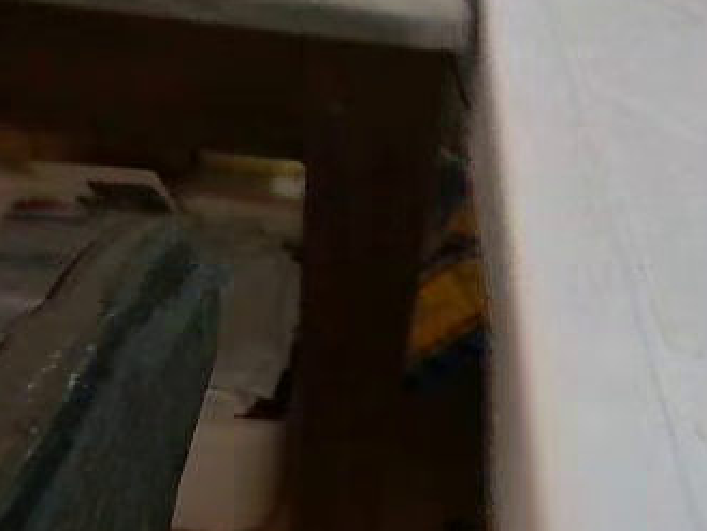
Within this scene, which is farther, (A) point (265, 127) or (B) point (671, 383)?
(A) point (265, 127)

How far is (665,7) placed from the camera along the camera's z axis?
38.6cm

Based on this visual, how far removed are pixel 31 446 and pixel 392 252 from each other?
0.388 meters

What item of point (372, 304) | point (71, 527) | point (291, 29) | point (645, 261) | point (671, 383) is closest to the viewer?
point (71, 527)

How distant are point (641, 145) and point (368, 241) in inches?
7.58

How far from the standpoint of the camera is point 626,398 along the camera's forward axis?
0.184 meters

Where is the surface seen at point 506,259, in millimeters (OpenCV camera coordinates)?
(40, -2, 229)

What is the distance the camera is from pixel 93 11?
0.361 meters

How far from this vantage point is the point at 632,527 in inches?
6.19

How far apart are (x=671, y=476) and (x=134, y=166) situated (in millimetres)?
860

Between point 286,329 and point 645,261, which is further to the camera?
point 286,329

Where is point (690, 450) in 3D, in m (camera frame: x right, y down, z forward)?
(0.068, 0.038, 0.173)

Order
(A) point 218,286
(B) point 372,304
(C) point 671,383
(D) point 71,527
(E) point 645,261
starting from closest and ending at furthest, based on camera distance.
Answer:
(D) point 71,527 < (A) point 218,286 < (C) point 671,383 < (E) point 645,261 < (B) point 372,304

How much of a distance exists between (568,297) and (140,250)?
14.0cm

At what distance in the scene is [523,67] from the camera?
1.046 ft

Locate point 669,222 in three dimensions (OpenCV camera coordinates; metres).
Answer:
(0.089, -0.012, 0.241)

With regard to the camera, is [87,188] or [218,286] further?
[87,188]

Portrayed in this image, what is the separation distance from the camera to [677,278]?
0.722ft

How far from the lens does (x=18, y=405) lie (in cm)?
6.9

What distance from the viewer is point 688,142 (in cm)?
28.1

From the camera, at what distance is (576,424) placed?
177 millimetres

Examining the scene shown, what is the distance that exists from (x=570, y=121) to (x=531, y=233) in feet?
0.231

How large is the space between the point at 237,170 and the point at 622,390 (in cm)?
87.8
